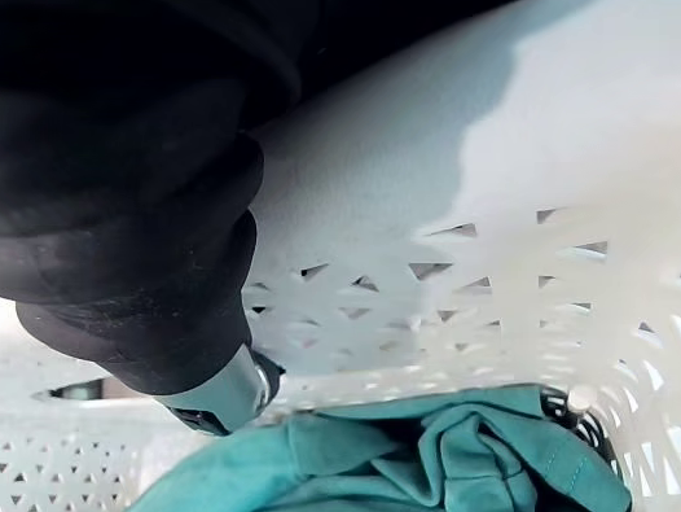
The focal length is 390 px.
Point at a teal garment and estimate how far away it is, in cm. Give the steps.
Location: (367, 507)
Edges: (146, 491), (628, 491)
Size in the image = 628 − 146 = 482 px
True size ≈ 21.3 cm
Depth = focal length × true size ÷ size in the image = 390 × 21.3 ÷ 482 = 17.2 cm
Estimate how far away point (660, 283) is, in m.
0.088
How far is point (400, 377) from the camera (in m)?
0.150
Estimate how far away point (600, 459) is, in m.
0.147
